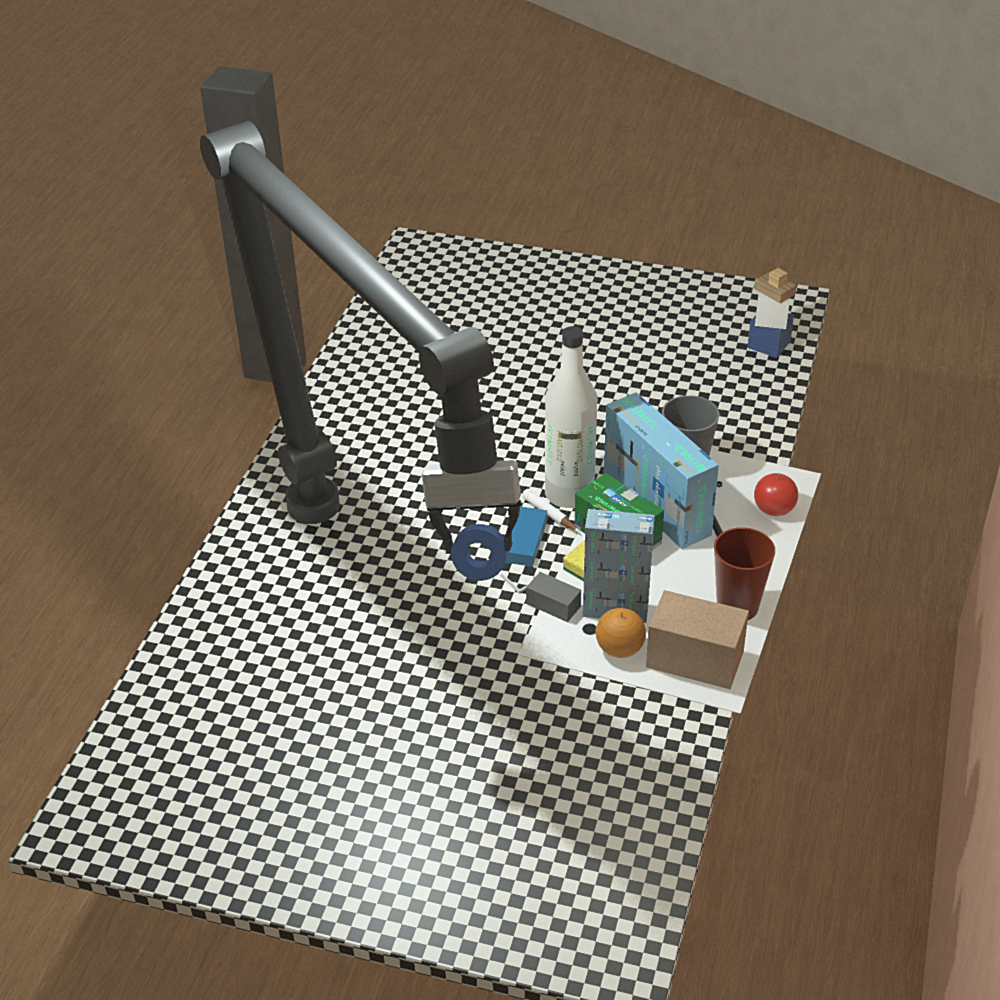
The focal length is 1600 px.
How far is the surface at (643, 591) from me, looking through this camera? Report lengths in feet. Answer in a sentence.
I'd estimate 7.2 ft.
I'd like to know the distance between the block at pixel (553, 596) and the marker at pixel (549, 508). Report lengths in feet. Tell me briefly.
Straight line: 0.7 ft.
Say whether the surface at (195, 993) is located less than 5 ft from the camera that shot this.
no
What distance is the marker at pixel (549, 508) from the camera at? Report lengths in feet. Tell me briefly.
7.9 ft.
